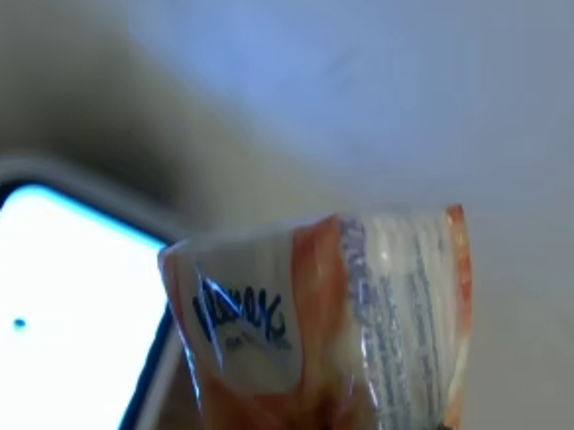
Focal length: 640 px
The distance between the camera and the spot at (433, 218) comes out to 4 inches.
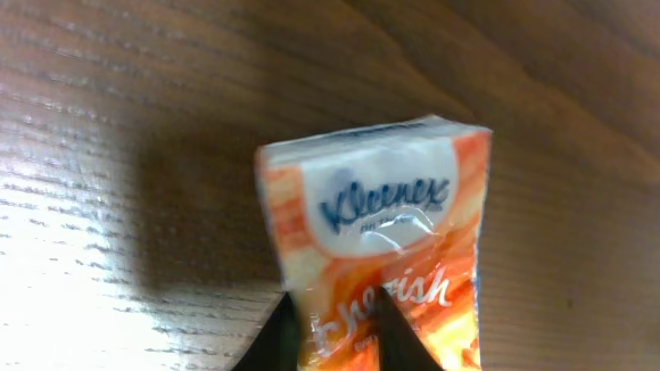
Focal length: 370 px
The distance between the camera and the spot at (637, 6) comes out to 5 inches.
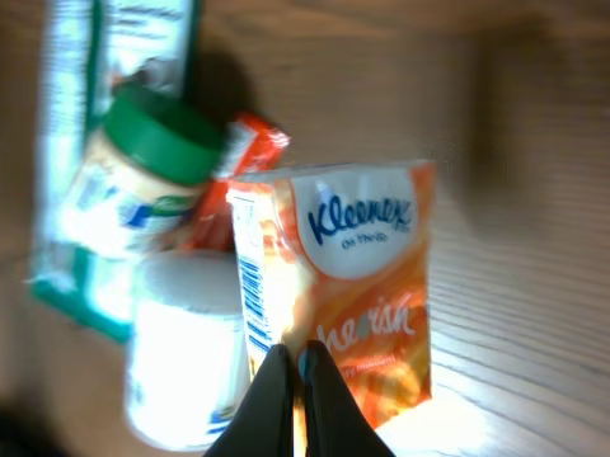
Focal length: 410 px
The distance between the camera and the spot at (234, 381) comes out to 8 inches.
